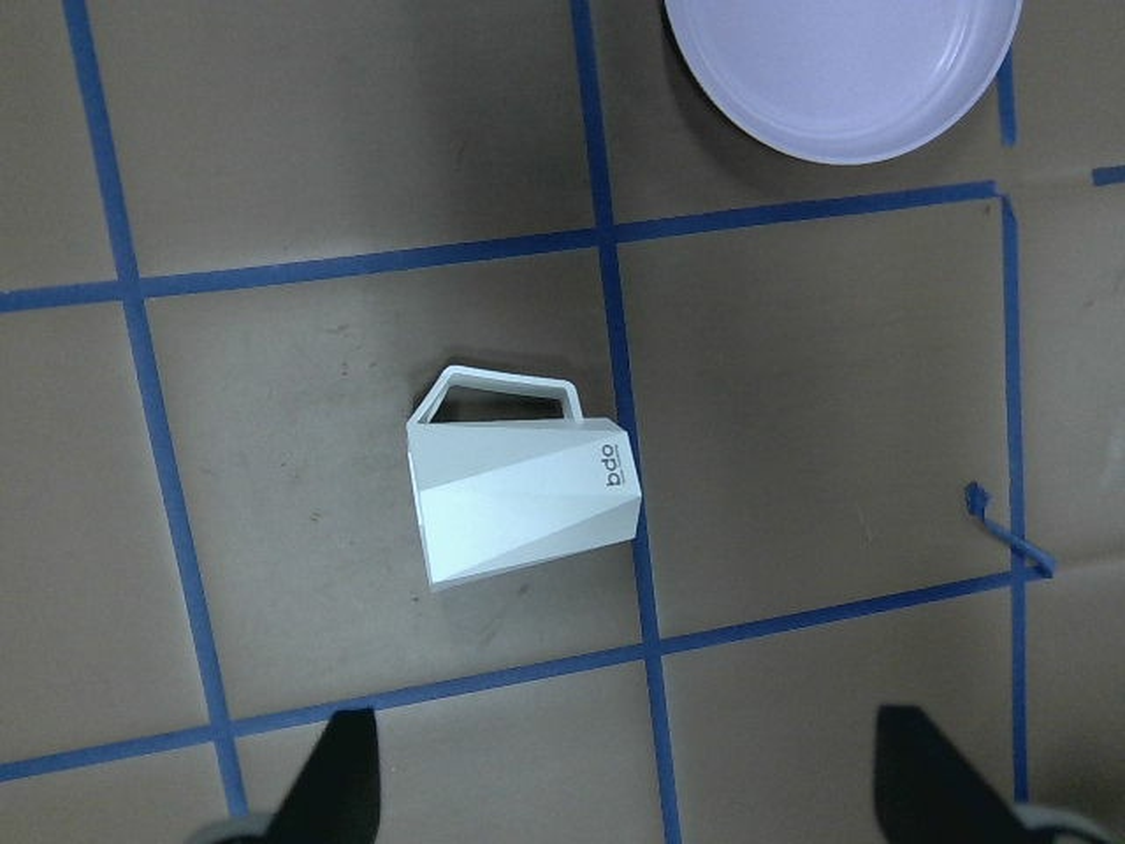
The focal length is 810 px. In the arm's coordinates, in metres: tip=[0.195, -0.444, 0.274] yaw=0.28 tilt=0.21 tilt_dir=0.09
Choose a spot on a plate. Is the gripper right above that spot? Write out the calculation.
Plate: at (830, 80)
Going straight down, the gripper lands at: (495, 485)
Error right in the picture ~ 0.192 m
Error up in the picture ~ 0.198 m
Picture right, in the arm's axes = (cos(yaw), sin(yaw)) = (cos(0.28), sin(0.28)) = (0.961, 0.276)
Picture up, in the arm's axes = (-sin(yaw), cos(yaw)) = (-0.276, 0.961)
Move = error right * picture right + error up * picture up = 0.192 * (0.961, 0.276) + 0.198 * (-0.276, 0.961) = (0.130, 0.243) m
Goal = tip + move = (0.195, -0.444) + (0.130, 0.243) = (0.325, -0.201) m
Distance to move = sqrt(0.130**2 + 0.243**2) = 0.276 m
Lined up (within 0.02 m)? 0.276 >= 0.02, so no
